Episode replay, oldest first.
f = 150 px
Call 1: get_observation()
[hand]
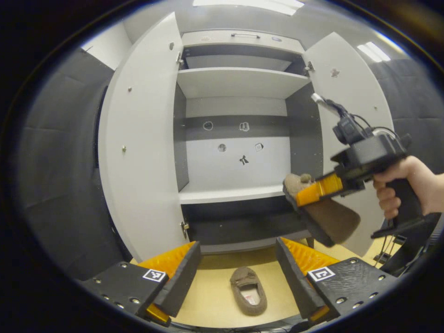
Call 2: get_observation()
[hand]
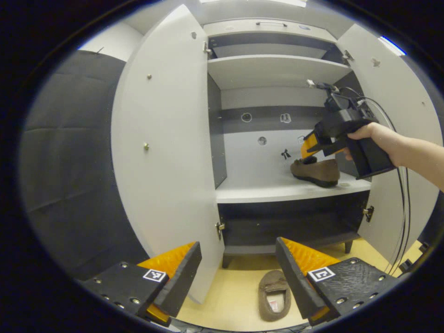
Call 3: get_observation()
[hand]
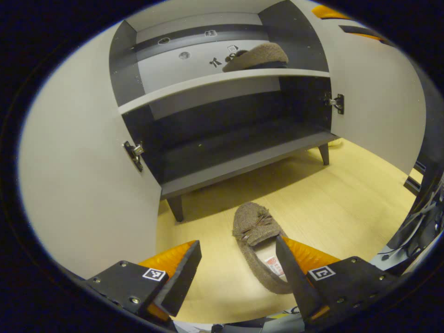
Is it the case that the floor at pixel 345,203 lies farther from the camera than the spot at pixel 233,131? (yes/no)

no

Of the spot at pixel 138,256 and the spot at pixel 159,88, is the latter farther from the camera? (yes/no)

yes

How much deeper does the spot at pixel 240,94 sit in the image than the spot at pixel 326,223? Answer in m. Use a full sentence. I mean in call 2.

The front-to-back separation from the spot at pixel 326,223 back to the spot at pixel 240,94 is 0.142m.

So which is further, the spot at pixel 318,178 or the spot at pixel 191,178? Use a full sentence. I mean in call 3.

Depth comparison of the spot at pixel 318,178 and the spot at pixel 191,178: the farther is the spot at pixel 318,178.

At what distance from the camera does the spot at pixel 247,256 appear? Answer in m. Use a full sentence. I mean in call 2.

The distance between the lens and the spot at pixel 247,256 is 0.347m.

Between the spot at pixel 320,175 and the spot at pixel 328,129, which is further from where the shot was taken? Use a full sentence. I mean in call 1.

Of the two, the spot at pixel 328,129 and the spot at pixel 320,175, the farther is the spot at pixel 320,175.

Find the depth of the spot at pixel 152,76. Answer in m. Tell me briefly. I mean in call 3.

The spot at pixel 152,76 is at a depth of 0.349m.

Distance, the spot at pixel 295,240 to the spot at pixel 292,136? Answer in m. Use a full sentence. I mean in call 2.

The distance of the spot at pixel 295,240 from the spot at pixel 292,136 is about 0.440m.

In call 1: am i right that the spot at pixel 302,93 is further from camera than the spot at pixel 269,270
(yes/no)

yes

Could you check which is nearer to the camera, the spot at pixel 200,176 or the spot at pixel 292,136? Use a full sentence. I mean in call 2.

Weighing the spot at pixel 200,176 against the spot at pixel 292,136 for camera distance, the nearer is the spot at pixel 200,176.

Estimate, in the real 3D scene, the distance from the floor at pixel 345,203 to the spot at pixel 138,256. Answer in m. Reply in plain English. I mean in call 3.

Straight-line distance, the floor at pixel 345,203 to the spot at pixel 138,256: 0.397m.

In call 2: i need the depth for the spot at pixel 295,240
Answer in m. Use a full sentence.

Measured from the camera, the spot at pixel 295,240 is 0.361m away.

